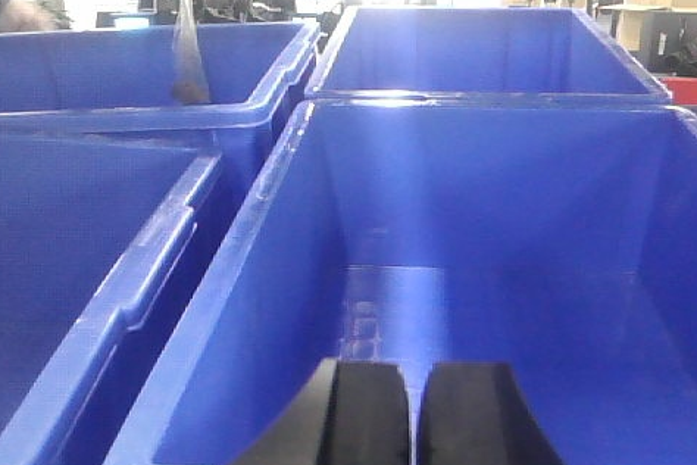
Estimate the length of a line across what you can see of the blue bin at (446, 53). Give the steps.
Physical size ≈ 34.0 cm
Edge pixels: (325, 51), (630, 57)
Size in pixels = √((630 − 325)² + (57 − 51)²) = 305 px
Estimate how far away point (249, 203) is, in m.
0.46
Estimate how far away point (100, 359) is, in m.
0.34
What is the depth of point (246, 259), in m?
0.40
